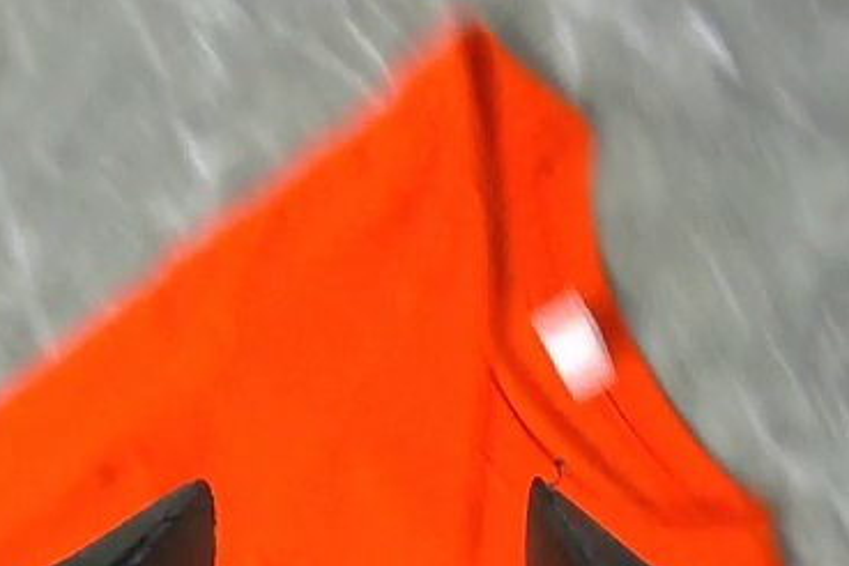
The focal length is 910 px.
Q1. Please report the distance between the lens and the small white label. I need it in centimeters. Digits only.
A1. 34.7

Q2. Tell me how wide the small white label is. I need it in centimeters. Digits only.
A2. 2.2

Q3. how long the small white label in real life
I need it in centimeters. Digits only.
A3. 4.1

